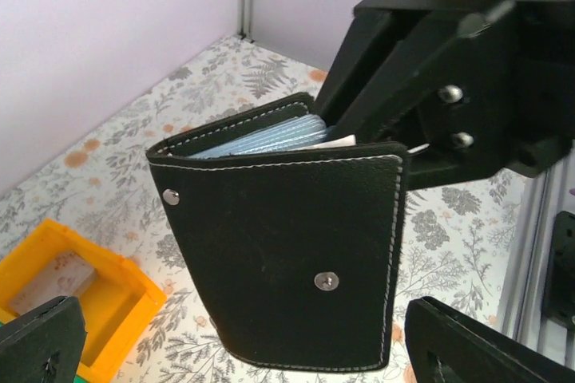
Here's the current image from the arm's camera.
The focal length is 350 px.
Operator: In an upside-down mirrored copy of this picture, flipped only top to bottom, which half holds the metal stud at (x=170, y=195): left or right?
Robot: left
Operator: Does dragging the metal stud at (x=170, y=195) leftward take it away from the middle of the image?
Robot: yes
